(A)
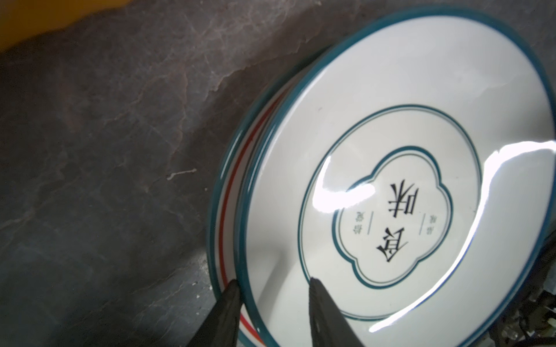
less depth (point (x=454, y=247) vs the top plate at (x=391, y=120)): The top plate at (x=391, y=120)
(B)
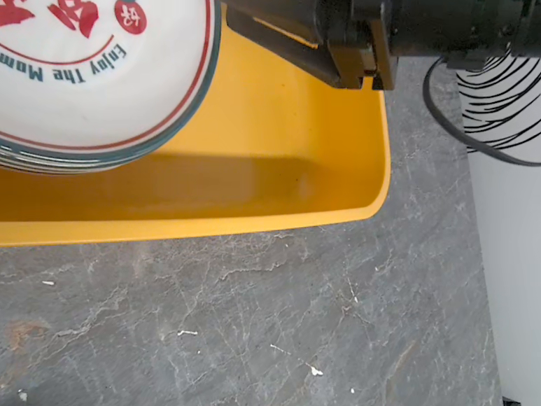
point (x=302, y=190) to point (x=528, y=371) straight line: 53.6 cm
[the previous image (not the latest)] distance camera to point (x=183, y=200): 10.7 cm
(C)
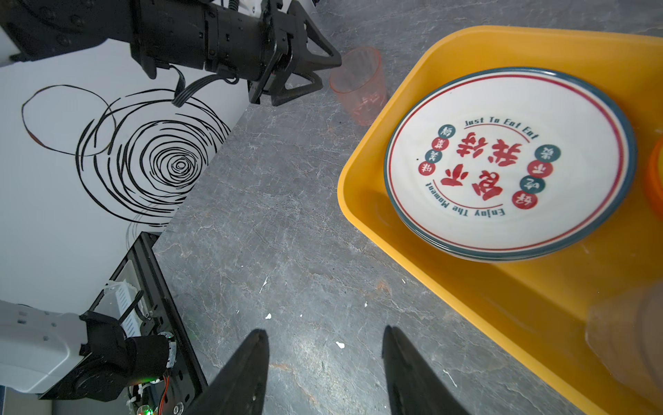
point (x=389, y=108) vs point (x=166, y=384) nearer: Point (x=389, y=108)
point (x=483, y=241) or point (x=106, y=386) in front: Point (x=483, y=241)
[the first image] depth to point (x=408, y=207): 12.1 cm
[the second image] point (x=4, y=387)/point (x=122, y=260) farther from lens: Point (x=122, y=260)
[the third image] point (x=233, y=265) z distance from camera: 40.5 cm
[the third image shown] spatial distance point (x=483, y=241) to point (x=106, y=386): 47.5 cm
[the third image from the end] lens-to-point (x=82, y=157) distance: 9.2 cm
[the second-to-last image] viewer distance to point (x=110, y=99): 24.4 cm
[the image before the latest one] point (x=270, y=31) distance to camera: 27.5 cm
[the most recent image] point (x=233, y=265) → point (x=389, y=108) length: 33.9 cm
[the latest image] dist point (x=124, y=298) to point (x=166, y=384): 25.7 cm
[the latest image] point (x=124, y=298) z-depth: 51.4 cm
